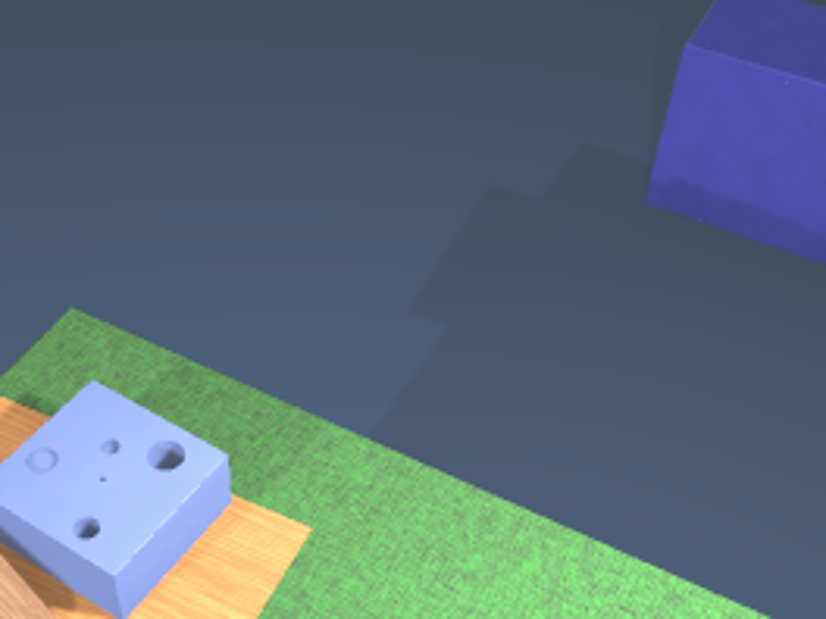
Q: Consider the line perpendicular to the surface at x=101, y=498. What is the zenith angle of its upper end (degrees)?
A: 0
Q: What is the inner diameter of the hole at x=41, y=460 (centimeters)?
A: 3
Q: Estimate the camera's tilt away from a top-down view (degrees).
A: 46
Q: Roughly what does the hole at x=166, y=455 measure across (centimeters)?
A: 3
